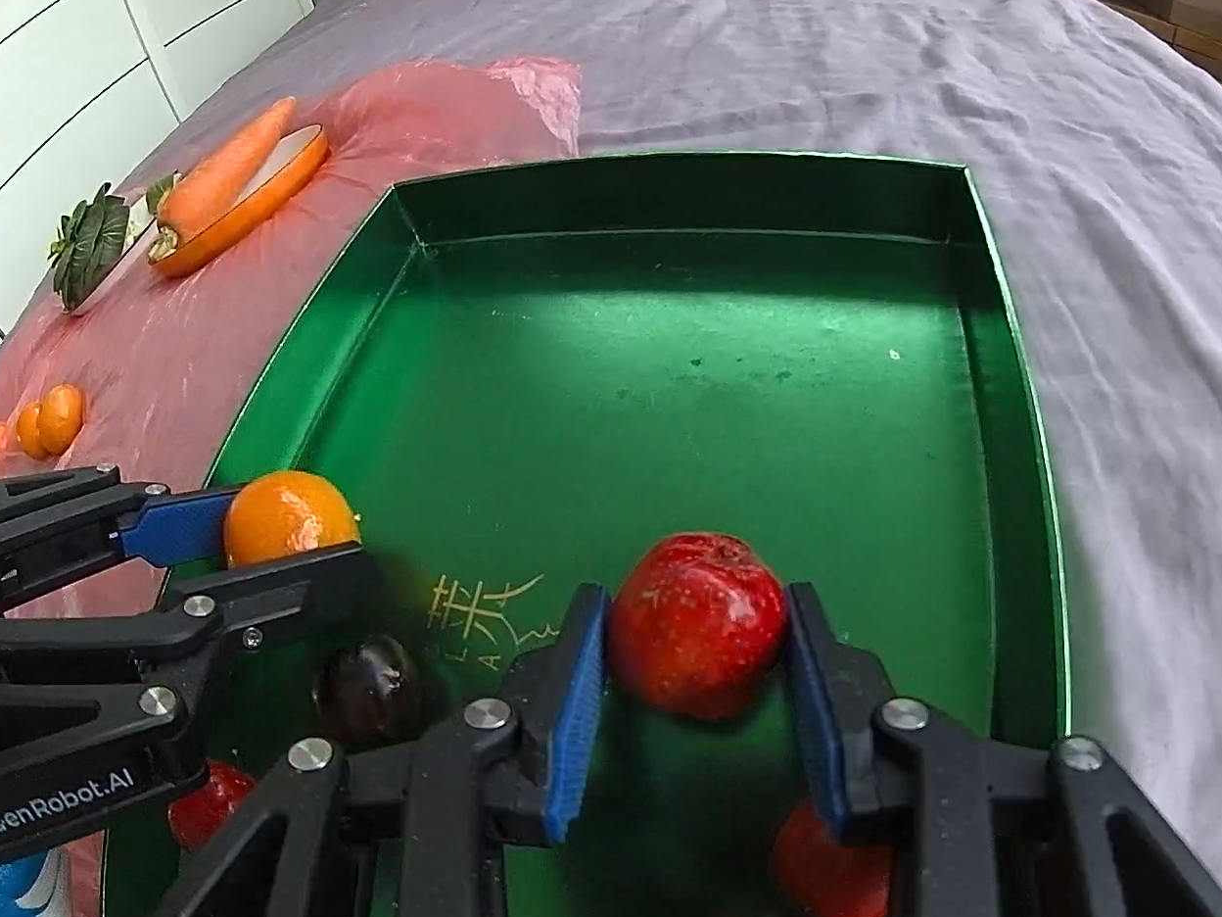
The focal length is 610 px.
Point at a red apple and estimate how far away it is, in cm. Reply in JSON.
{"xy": [692, 624], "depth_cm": 10.0}
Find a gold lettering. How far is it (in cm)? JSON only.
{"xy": [481, 605], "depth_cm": 13.9}
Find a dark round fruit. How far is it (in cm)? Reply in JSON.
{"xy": [368, 691], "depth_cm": 11.0}
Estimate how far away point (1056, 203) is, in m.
0.196
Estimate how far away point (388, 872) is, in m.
0.095
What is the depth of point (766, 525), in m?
0.143
